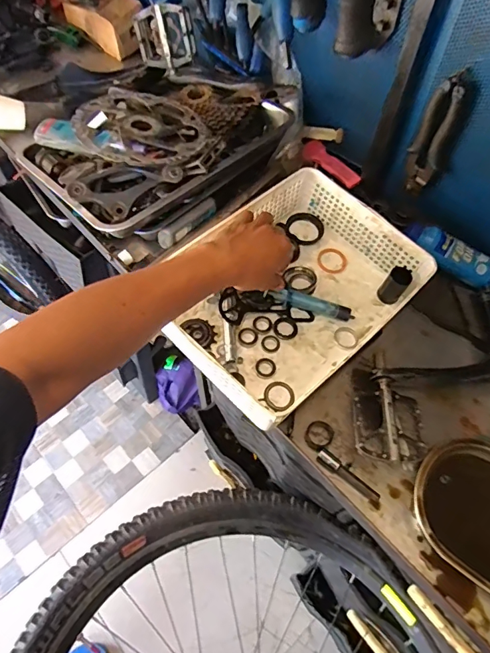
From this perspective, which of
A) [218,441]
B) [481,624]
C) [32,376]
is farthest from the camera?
[218,441]

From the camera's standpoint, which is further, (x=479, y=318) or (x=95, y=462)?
(x=95, y=462)

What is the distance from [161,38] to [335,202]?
1.385ft

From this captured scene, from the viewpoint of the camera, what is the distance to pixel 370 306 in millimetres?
649

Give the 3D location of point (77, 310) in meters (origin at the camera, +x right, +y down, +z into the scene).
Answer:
(-0.140, -0.013, 0.372)

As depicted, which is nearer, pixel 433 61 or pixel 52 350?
pixel 52 350

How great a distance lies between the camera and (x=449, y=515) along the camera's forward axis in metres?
0.97

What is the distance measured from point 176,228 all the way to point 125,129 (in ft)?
0.54

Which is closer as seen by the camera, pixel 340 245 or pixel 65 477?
pixel 340 245

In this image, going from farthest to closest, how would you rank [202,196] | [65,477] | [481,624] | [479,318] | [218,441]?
[65,477]
[218,441]
[202,196]
[479,318]
[481,624]

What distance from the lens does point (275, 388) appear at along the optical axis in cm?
57.3

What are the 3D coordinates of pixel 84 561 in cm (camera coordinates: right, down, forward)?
(-23.7, 34.6, 65.6)

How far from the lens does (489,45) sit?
0.51m

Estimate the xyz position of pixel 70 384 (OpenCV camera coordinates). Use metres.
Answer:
(-0.145, 0.048, 0.370)

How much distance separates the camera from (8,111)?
84.6cm

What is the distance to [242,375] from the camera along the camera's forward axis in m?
0.57

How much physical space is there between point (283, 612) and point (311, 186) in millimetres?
1091

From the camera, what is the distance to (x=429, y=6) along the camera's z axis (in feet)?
1.69

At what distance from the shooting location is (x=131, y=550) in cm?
66.6

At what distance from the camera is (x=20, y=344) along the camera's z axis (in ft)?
1.10

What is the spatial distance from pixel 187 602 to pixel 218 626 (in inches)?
3.87

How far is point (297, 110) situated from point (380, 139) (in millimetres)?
153

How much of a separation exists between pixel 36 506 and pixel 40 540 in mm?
101
